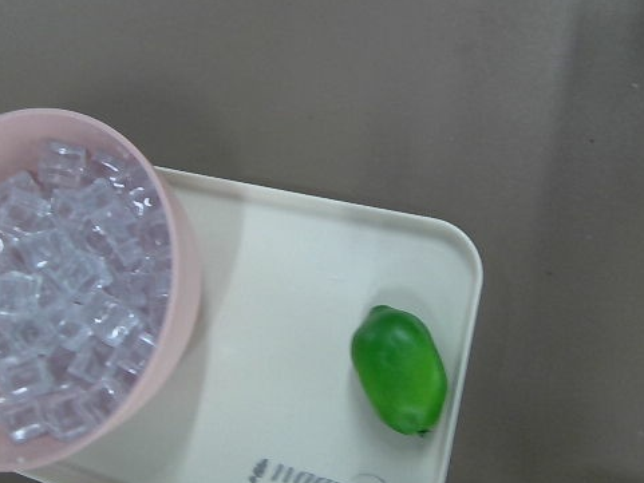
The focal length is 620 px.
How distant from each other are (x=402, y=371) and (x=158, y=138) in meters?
0.252

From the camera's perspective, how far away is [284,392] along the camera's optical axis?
1.303ft

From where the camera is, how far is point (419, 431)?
1.126ft

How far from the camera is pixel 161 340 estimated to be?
32.3 cm

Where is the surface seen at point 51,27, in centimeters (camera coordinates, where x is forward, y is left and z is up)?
(50.5, 21.7, 17.3)

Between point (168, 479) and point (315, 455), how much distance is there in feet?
0.329

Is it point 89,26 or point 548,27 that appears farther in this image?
point 89,26

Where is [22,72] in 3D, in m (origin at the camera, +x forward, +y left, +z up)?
(0.507, 0.240, 0.136)

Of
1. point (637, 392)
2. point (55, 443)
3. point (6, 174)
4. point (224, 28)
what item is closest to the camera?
point (637, 392)

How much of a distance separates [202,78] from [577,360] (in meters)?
0.319

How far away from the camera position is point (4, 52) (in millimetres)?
515

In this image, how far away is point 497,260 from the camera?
14.73 inches

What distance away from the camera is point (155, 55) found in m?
0.472

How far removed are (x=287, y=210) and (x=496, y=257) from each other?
14.0cm

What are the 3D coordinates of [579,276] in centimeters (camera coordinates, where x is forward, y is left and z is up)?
(35.9, -15.2, -2.1)

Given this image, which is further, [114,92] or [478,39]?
[114,92]

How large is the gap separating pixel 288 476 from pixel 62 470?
0.523 feet

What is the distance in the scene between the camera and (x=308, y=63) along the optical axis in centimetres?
43.4

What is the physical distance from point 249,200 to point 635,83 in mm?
258

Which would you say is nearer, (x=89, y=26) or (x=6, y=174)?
(x=6, y=174)

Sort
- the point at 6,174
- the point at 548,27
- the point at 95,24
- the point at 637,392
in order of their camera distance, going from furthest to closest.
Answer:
the point at 95,24
the point at 6,174
the point at 548,27
the point at 637,392

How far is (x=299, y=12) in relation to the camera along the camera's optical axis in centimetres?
44.2

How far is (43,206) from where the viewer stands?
1.307 feet
